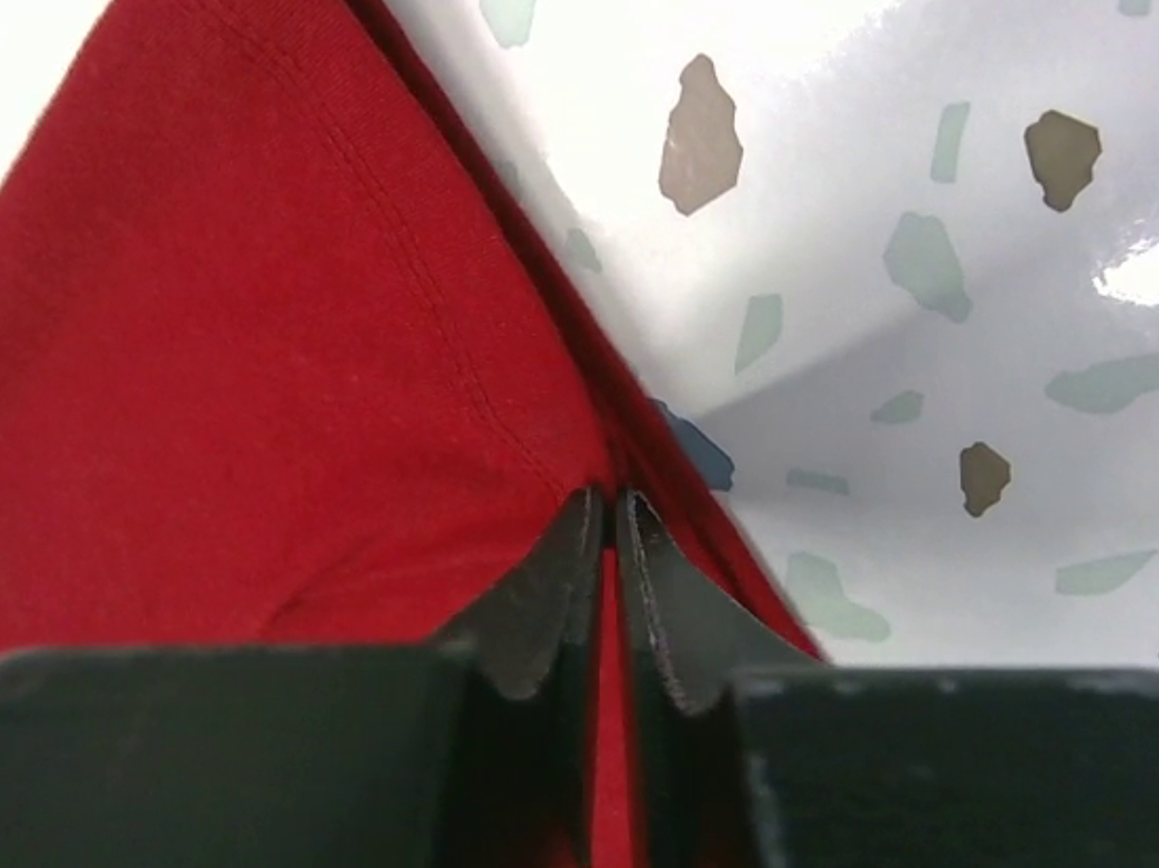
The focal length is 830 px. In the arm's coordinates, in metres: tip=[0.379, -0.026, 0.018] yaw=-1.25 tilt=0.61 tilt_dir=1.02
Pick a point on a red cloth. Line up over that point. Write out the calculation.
Red cloth: pixel (269, 381)
Where the gripper would land: (625, 491)
Offset right in the image ≈ -0.083 m
Offset up in the image ≈ 0.010 m
Image right, in the arm's axes = (cos(yaw), sin(yaw)) = (cos(-1.25), sin(-1.25)) = (0.315, -0.949)
Image up, in the arm's axes = (-sin(yaw), cos(yaw)) = (0.949, 0.315)
Move = offset right × image right + offset up × image up = -0.083 × (0.315, -0.949) + 0.010 × (0.949, 0.315) = (-0.017, 0.082) m
New position = tip + move = (0.379, -0.026) + (-0.017, 0.082) = (0.362, 0.056) m
Distance to move = √((-0.017)² + 0.082²) = 0.084 m
Lined up already (within 0.02 m)? 0.084 ≥ 0.02, so no
